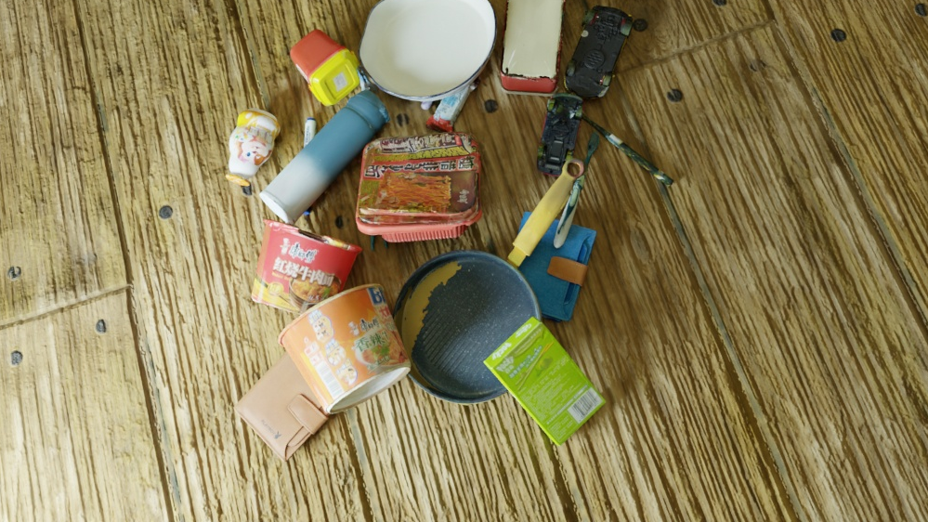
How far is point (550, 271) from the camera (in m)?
1.127
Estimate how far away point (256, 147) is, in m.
1.202
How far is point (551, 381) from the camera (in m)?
1.049
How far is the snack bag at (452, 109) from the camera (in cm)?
123.8
